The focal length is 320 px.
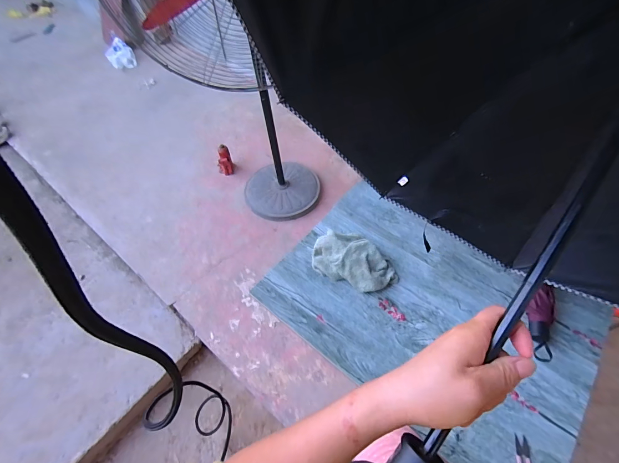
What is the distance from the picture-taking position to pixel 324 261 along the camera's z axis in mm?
795

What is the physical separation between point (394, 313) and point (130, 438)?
1125mm

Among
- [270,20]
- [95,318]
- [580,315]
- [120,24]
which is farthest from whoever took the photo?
[120,24]

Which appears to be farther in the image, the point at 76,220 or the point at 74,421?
the point at 76,220

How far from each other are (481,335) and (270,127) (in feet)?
4.111

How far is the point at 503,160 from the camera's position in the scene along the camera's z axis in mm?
615

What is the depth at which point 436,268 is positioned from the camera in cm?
79.3

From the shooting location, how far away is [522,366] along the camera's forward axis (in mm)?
237

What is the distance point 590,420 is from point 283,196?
1409 mm

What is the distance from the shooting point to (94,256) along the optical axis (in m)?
1.405

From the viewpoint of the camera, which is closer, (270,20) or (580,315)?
(270,20)

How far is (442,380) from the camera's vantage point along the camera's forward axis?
0.232 m

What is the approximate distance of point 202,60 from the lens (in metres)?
0.972

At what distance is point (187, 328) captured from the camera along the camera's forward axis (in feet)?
4.195

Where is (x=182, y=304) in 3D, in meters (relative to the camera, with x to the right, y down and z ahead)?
(-0.517, 0.300, 1.292)

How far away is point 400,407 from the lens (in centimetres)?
23.8

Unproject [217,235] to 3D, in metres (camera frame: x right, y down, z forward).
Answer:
(-0.432, 0.020, 1.488)

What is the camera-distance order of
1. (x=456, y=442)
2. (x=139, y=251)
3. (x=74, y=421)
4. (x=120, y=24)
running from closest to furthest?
(x=456, y=442) < (x=74, y=421) < (x=139, y=251) < (x=120, y=24)

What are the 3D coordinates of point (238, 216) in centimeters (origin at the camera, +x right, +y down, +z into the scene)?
(-34.6, -7.1, 153.6)

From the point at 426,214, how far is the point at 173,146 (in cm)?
162.0

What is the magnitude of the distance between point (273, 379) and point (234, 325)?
0.255 metres

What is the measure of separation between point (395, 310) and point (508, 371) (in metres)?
0.512

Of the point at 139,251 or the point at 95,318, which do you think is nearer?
the point at 95,318
